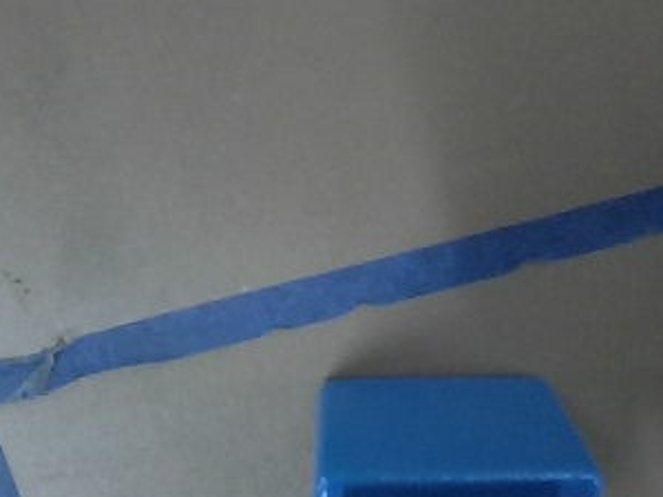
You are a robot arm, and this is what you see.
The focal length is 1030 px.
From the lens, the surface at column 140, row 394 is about 217 mm away.
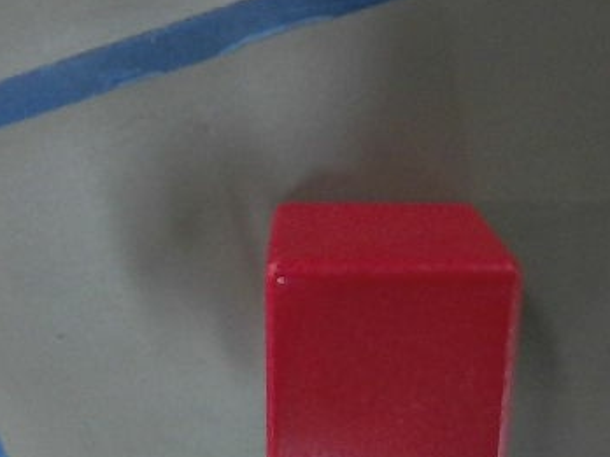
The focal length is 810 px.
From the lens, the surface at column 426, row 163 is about 195 mm away.
